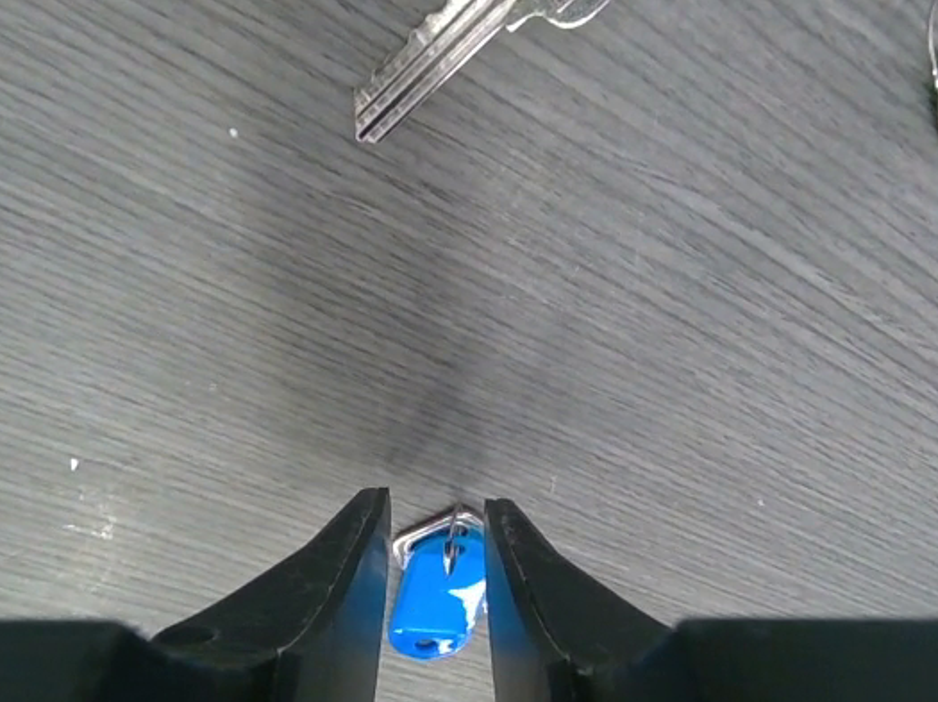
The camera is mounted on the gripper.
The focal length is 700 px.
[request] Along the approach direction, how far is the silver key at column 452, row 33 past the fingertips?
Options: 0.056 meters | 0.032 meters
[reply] 0.032 meters
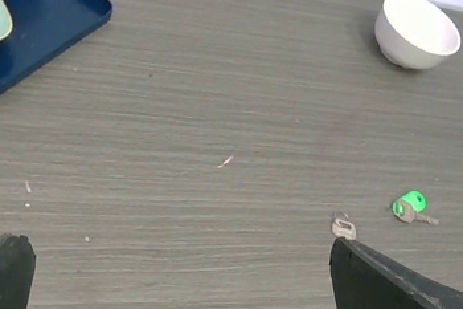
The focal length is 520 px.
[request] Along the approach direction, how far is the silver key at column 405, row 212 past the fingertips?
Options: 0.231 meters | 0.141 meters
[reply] 0.231 meters
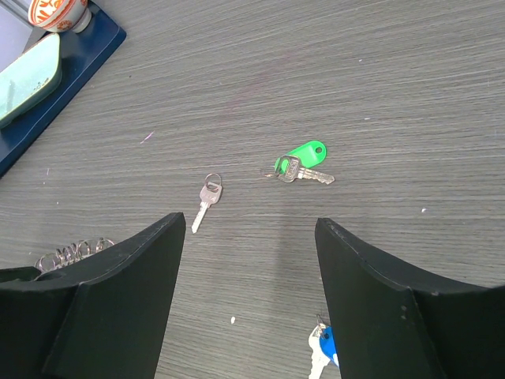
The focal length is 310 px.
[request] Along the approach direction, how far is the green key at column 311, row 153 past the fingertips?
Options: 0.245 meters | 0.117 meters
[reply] 0.117 meters
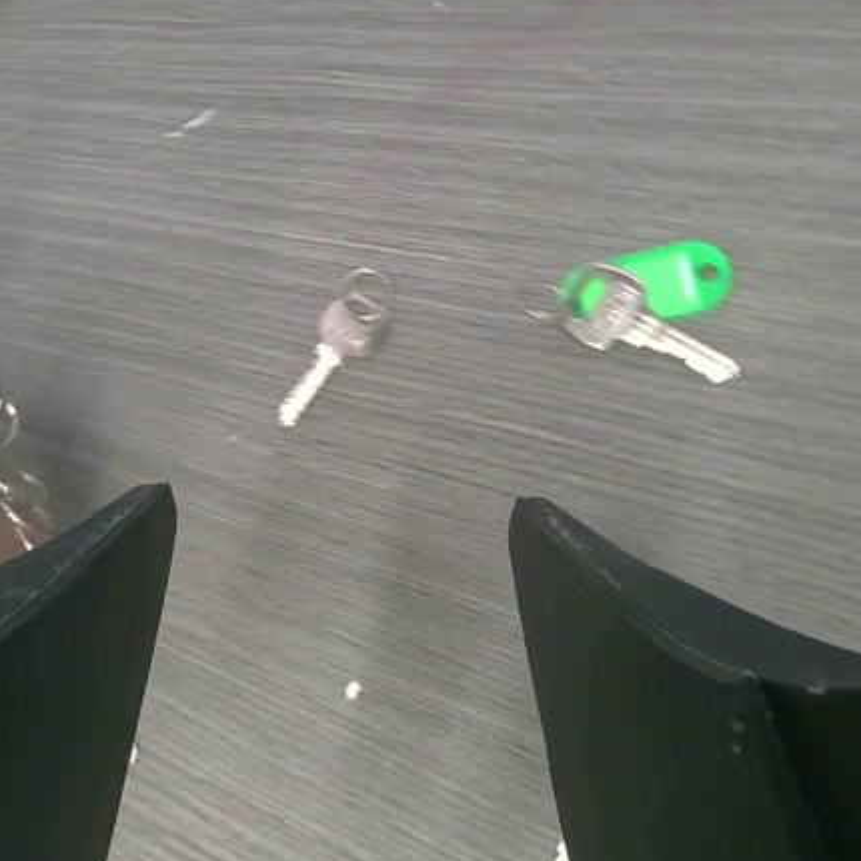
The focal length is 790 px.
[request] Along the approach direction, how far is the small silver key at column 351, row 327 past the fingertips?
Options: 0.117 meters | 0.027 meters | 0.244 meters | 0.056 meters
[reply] 0.117 meters
